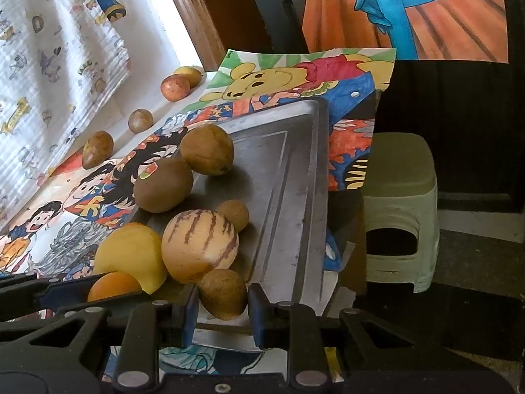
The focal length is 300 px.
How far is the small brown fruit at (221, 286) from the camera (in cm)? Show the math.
Physical span ≈ 2.5 cm
Edges: (221, 268), (223, 320)
Apparent span = √((223 − 221)² + (320 − 268)²) = 52 px
Distance = focal length × physical span / apparent span = 300 × 2.5 / 52 = 14.4 cm
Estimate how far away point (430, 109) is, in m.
0.668
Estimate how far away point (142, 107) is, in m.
0.633
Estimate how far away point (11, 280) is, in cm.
16.5
